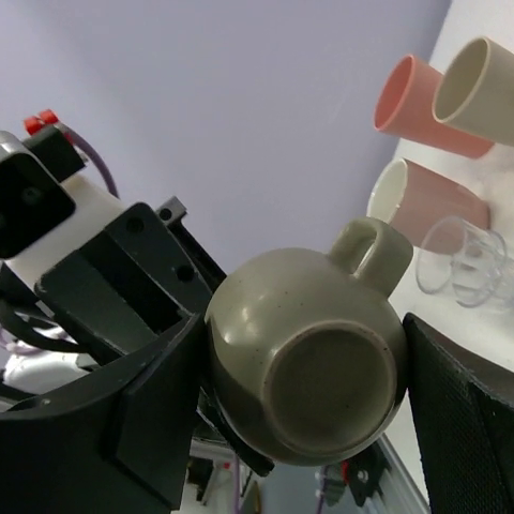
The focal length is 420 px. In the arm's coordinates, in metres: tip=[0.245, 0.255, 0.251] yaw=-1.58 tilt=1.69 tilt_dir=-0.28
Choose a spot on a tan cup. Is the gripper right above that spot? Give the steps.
Tan cup: at (477, 101)
Where the gripper would land: right of the picture
Error right in the picture ≈ 0.074 m (measured parallel to the ground, though from here the point appears left of the landing spot)
Error up in the picture ≈ 0.254 m
Picture right, in the arm's axes = (cos(yaw), sin(yaw)) = (cos(-1.58), sin(-1.58)) = (-0.009, -1.000)
Picture up, in the arm's axes = (-sin(yaw), cos(yaw)) = (1.000, -0.009)
Move = error right × picture right + error up × picture up = 0.074 × (-0.009, -1.000) + 0.254 × (1.000, -0.009) = (0.253, -0.076) m
Target = tip + move = (0.245, 0.255) + (0.253, -0.076) = (0.498, 0.179) m
Distance to move = √(0.253² + (-0.076)²) = 0.264 m
Lined up (within 0.02 m)? 0.264 ≥ 0.02, so no
